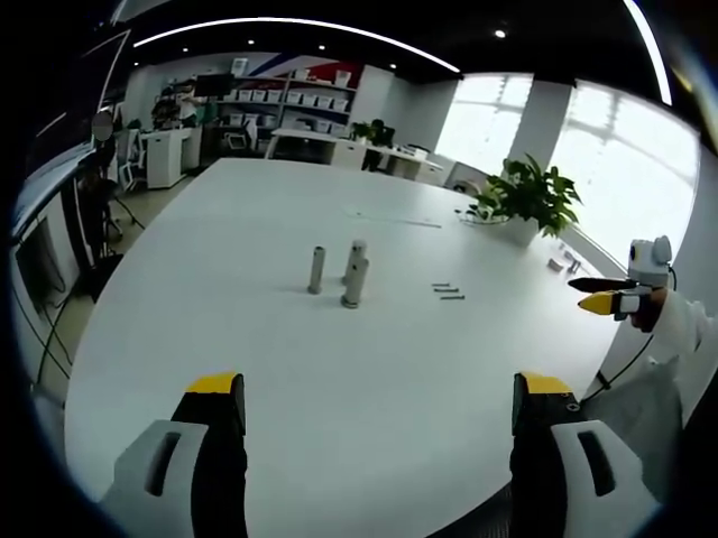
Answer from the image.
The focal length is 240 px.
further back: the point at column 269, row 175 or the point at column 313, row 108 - the point at column 313, row 108
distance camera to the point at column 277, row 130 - 257.8cm
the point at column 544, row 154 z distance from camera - 194.2cm
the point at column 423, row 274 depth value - 41.9cm
